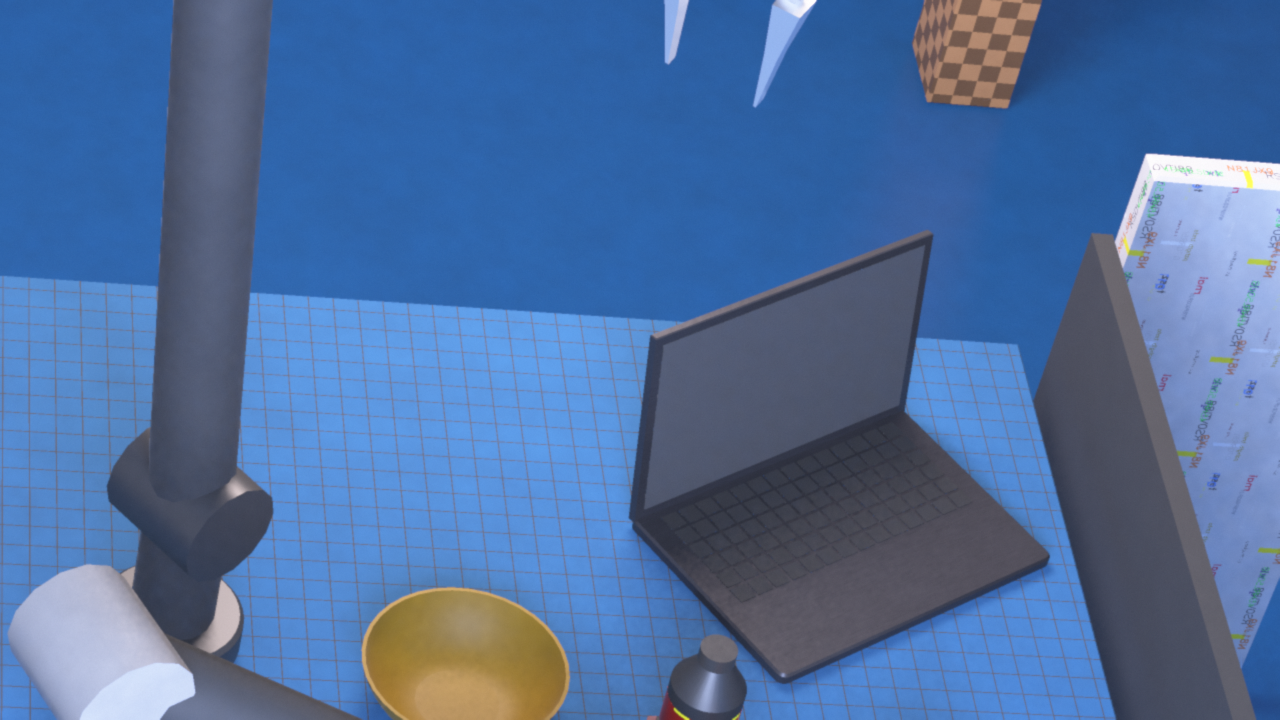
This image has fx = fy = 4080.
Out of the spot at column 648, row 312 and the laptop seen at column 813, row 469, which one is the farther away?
The spot at column 648, row 312.
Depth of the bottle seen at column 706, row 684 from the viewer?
3.18 m.
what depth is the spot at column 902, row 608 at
3.43 m.
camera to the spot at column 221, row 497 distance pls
3.10 m.
